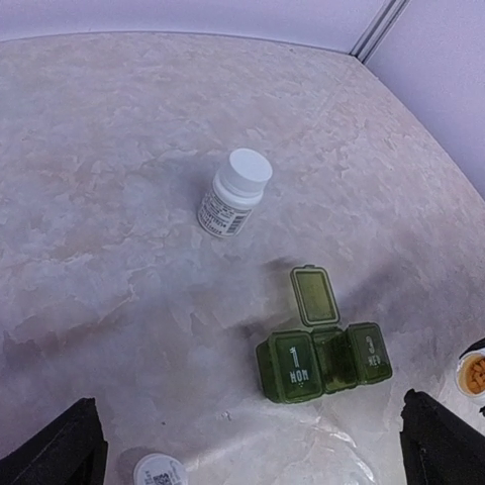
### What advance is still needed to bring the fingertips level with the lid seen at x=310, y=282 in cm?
13.4 centimeters

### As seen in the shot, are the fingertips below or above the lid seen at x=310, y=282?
below

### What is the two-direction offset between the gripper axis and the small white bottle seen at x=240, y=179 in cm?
0.5 centimeters left and 3.0 centimeters up

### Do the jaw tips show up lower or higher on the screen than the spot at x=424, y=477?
higher

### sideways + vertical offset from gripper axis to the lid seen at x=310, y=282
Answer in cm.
4.1 centimeters right and 3.8 centimeters down

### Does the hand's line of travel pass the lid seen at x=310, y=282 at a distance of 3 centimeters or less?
no

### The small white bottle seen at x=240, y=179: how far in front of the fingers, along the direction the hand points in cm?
14.0 centimeters

